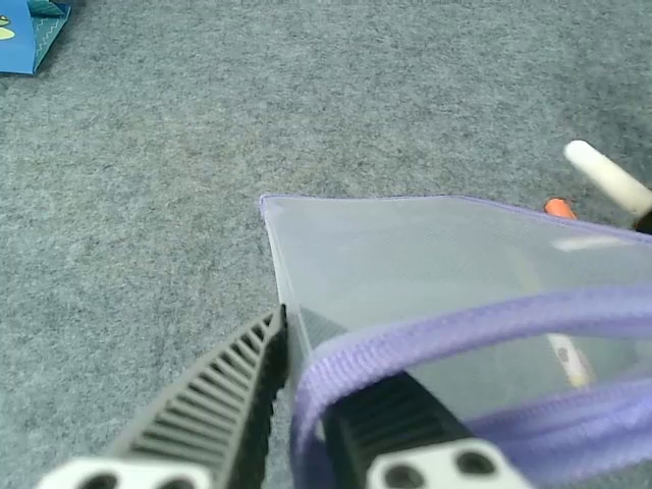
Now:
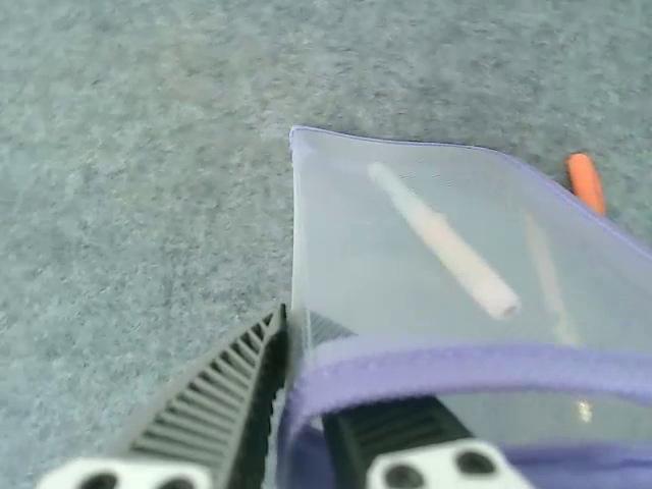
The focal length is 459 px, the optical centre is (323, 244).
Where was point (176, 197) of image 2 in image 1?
[173, 259]
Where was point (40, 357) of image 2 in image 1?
[17, 427]
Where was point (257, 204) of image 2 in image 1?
[251, 262]
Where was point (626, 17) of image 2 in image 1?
[574, 92]
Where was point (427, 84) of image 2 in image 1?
[405, 153]
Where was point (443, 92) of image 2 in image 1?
[420, 158]
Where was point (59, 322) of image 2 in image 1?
[43, 388]
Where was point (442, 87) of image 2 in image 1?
[419, 154]
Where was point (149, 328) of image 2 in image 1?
[136, 391]
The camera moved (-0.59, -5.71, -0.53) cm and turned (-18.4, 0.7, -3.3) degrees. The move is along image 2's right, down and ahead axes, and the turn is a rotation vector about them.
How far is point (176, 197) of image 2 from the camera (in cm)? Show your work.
In image 1: (173, 259)
Lens distortion: small
Corrected for the turn = (173, 259) rotated by (18.4, -0.7, 3.3) degrees = (163, 98)
Shift in y = 98 - 197 = -99 px
Pixels from centre = 98 - 244 = -146 px
Depth = (focal length * move down - pixels from centre * move ahead) / shift = (459 * (-5.71) - (-146) * (-0.53)) / (-99) = (-2620.89 - 77.38) / (-99) = -2698.27 / (-99) = 27.3 cm
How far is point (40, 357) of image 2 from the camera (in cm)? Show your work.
In image 1: (17, 427)
Lens distortion: small
Corrected for the turn = (17, 427) rotated by (18.4, -0.7, 3.3) degrees = (24, 255)
Shift in y = 255 - 357 = -102 px
Pixels from centre = 255 - 244 = 11 px
Depth = (focal length * move down - pixels from centre * move ahead) / shift = (459 * (-5.71) - 11 * (-0.53)) / (-102) = (-2620.89 - (-5.83)) / (-102) = -2615.06 / (-102) = 25.6 cm
